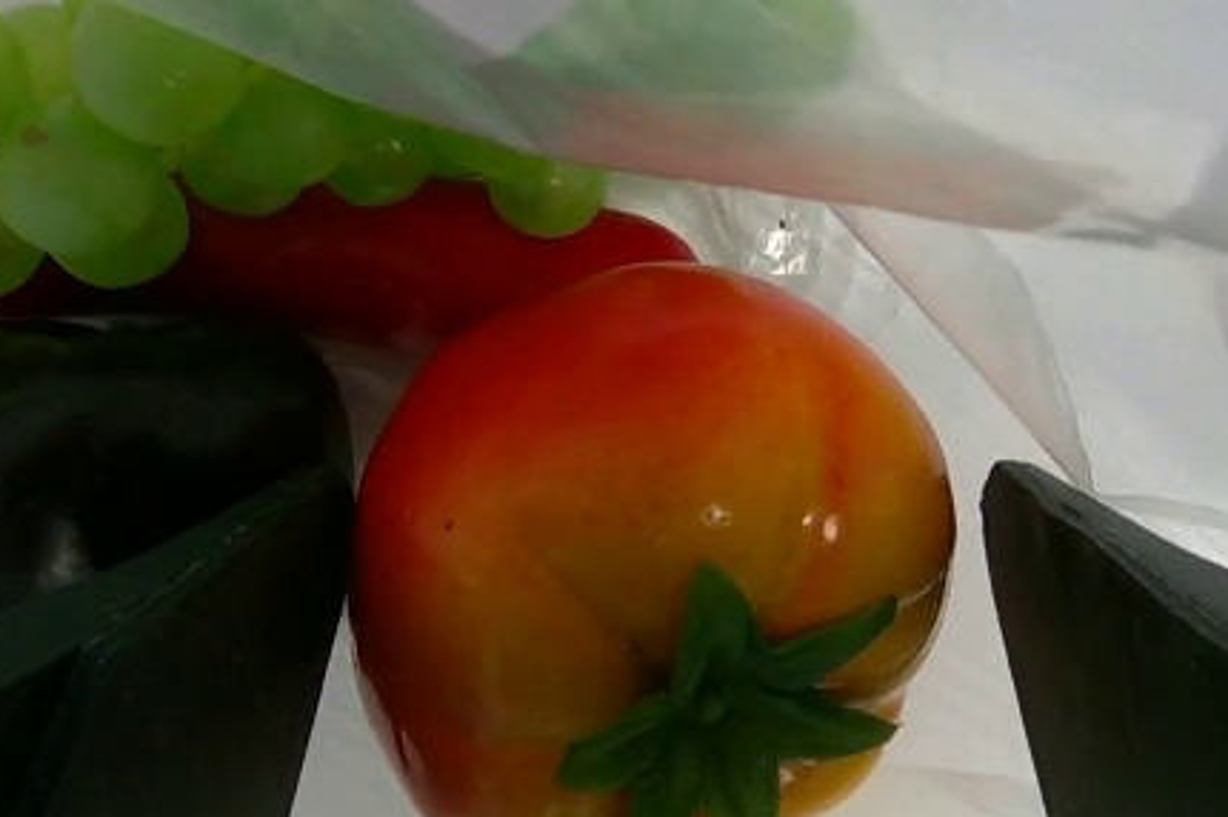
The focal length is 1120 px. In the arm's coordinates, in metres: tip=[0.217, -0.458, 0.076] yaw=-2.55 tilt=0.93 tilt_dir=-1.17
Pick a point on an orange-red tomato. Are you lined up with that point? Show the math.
Orange-red tomato: pixel (646, 427)
Where the gripper would land if lowered straight down: (664, 488)
Gap right in the picture ≈ -0.008 m
Gap up in the picture ≈ 0.009 m
Picture right, in the arm's axes = (cos(yaw), sin(yaw)) = (cos(-2.55), sin(-2.55)) = (-0.830, -0.558)
Picture up, in the arm's axes = (-sin(yaw), cos(yaw)) = (0.558, -0.830)
Move = gap right * picture right + gap up * picture up = -0.008 * (-0.830, -0.558) + 0.009 * (0.558, -0.830) = (0.012, -0.003) m
Target = tip + move = (0.217, -0.458) + (0.012, -0.003) = (0.229, -0.461) m
Distance to move = sqrt(0.012^2 + (-0.003)^2) = 0.012 m
Lined up (within 0.02 m)? 0.012 < 0.02, so yes
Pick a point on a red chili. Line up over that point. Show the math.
Red chili: pixel (398, 278)
Where the gripper would land if lowered straight down: (664, 488)
Gap right in the picture ≈ -0.035 m
Gap up in the picture ≈ 0.029 m
Picture right, in the arm's axes = (cos(yaw), sin(yaw)) = (cos(-2.55), sin(-2.55)) = (-0.830, -0.558)
Picture up, in the arm's axes = (-sin(yaw), cos(yaw)) = (0.558, -0.830)
Move = gap right * picture right + gap up * picture up = -0.035 * (-0.830, -0.558) + 0.029 * (0.558, -0.830) = (0.045, -0.005) m
Target = tip + move = (0.217, -0.458) + (0.045, -0.005) = (0.262, -0.463) m
Distance to move = sqrt(0.045^2 + (-0.005)^2) = 0.045 m
Lined up already (within 0.02 m)? 0.045 >= 0.02, so no
